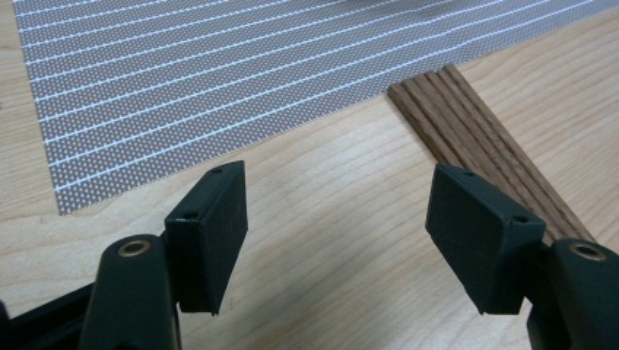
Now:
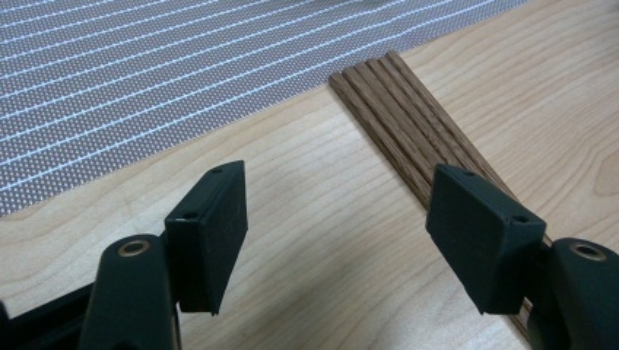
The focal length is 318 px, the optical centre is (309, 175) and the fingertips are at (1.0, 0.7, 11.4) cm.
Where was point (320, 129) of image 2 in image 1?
[381, 139]
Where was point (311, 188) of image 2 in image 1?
[374, 199]
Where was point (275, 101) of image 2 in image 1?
[334, 108]
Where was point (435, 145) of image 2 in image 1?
[497, 162]
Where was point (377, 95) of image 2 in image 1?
[437, 108]
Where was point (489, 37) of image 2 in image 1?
[545, 53]
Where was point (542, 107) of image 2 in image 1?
[600, 128]
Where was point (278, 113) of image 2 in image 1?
[338, 121]
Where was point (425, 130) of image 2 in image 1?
[486, 147]
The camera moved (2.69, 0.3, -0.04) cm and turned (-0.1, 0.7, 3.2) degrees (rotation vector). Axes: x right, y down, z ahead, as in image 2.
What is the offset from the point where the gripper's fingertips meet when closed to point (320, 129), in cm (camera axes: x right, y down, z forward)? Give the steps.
Match in image 1: (381, 139)
Lens distortion: small
Without the rotation = (381, 139) rotated by (0.1, -0.7, -3.2) degrees = (375, 135)
Disparity in x = 375 - 320 = 55 px
Pixels from centre = 375 - 309 = 66 px
Depth = (focal length * move right - pixels from centre * move ahead) / disparity = (318 * 2.69 - 66 * (-0.04)) / 55 = (855.42 - (-2.64)) / 55 = 858.06 / 55 = 15.6 cm
Right of the camera = (x - centre x) * depth / focal length = (320 - 309) * 15.6 / 318 = 0.5 cm
Down from the camera = (y - centre y) * depth / focal length = (129 - 175) * 15.6 / 318 = -2.3 cm
From the fingertips = (right, down, depth) - fingertips = (0.5, -2.3, 15.6) - (1.0, 0.7, 11.4) = (-0.5, -3.0, 4.2) cm
Would closing now pinch that exact spot? no
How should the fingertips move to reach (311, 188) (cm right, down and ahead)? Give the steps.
Match in image 1: (374, 199)
Lens distortion: small
Without the rotation = (374, 199) rotated by (0.1, -0.7, -3.2) degrees = (371, 195)
Disparity in x = 371 - 311 = 60 px
Pixels from centre = 371 - 309 = 62 px
Depth = (focal length * move right - pixels from centre * move ahead) / disparity = (318 * 2.69 - 62 * (-0.04)) / 60 = (855.42 - (-2.48)) / 60 = 857.9 / 60 = 14.3 cm
Right of the camera = (x - centre x) * depth / focal length = (311 - 309) * 14.3 / 318 = 0.1 cm
Down from the camera = (y - centre y) * depth / focal length = (188 - 175) * 14.3 / 318 = 0.6 cm
From the fingertips = (right, down, depth) - fingertips = (0.1, 0.6, 14.3) - (1.0, 0.7, 11.4) = (-0.9, -0.1, 2.9) cm
Would closing now pinch that exact spot? no
